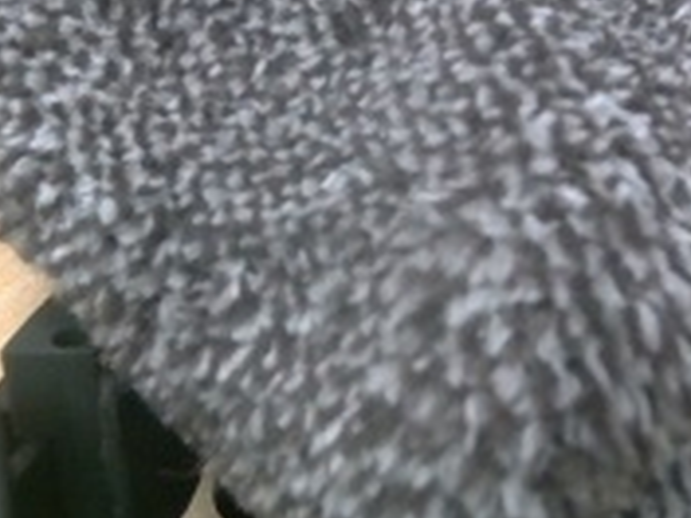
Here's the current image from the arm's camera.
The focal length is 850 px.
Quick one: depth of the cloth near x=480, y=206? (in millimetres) 54
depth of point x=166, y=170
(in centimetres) 6.3
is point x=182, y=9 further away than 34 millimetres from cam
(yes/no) Yes.
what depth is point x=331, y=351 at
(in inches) 2.2
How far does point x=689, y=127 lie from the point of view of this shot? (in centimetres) 5.4
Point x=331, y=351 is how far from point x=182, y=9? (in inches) 1.2
